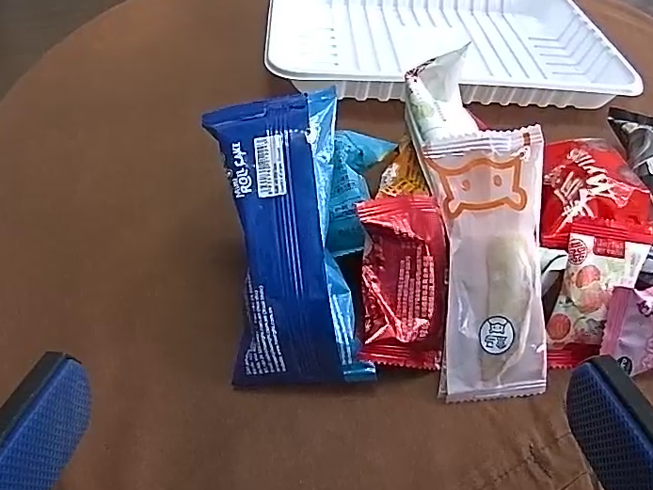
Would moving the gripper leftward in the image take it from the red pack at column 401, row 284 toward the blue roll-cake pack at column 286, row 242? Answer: Yes
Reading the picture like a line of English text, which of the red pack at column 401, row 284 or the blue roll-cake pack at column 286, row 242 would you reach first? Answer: The blue roll-cake pack
